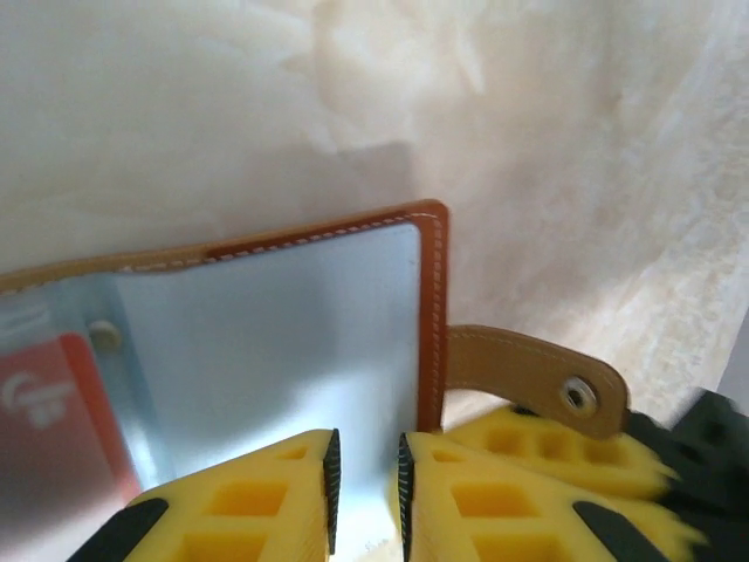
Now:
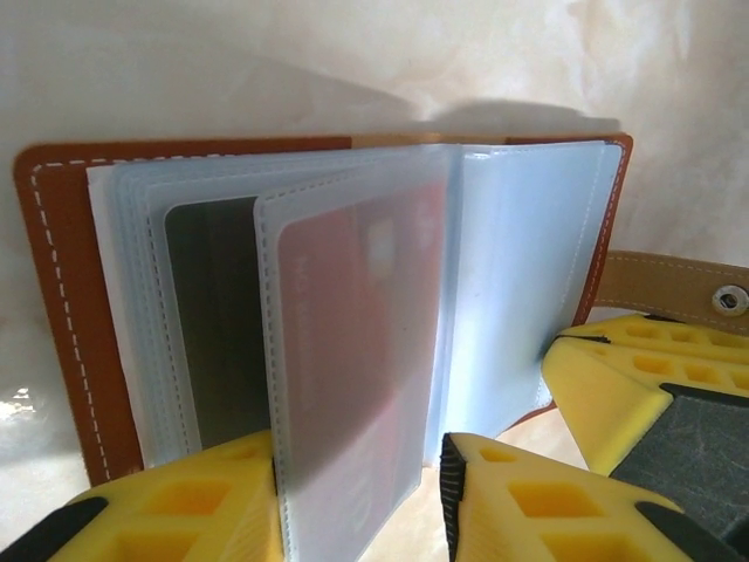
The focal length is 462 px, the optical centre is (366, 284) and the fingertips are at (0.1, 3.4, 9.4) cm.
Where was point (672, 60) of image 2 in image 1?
[463, 97]
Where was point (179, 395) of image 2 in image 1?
out of view
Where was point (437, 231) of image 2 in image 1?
[81, 392]
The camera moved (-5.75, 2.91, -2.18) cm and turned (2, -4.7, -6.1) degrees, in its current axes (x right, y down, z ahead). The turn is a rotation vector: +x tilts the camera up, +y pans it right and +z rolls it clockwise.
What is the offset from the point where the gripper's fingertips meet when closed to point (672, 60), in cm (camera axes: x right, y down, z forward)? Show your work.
Match in image 1: (463, 97)
Lens distortion: small
Without the rotation = (463, 97) rotated by (-2, 4.7, 6.1) degrees = (521, 125)
Disparity in x = 521 - 672 = -151 px
Pixels from centre = 521 - 366 = 155 px
Depth = (focal length * move right - pixels from centre * move ahead) / disparity = (462 * (-5.75) - 155 * (-2.18)) / (-151) = (-2656.5 - (-337.9)) / (-151) = -2318.6 / (-151) = 15.4 cm
Right of the camera ~ 10.3 cm
Down from the camera ~ -7.6 cm
Offset = (right, down, depth) - fingertips = (10.3, -7.6, 15.4) - (0.1, 3.4, 9.4) = (10.2, -11.0, 6.0) cm
Is that point where the fingertips would close? no
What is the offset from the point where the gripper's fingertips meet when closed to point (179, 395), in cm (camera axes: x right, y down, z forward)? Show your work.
Match in image 1: out of view, so can't triangulate
Depth ~ 8.4 cm
Right of the camera = (x - centre x) * depth / focal length = (179 - 366) * 8.4 / 462 = -3.4 cm
Down from the camera = (y - centre y) * depth / focal length = (395 - 284) * 8.4 / 462 = 2.0 cm
Offset = (right, down, depth) - fingertips = (-3.4, 2.0, 8.4) - (0.1, 3.4, 9.4) = (-3.5, -1.4, -1.0) cm
Is that point where the fingertips would close? maybe
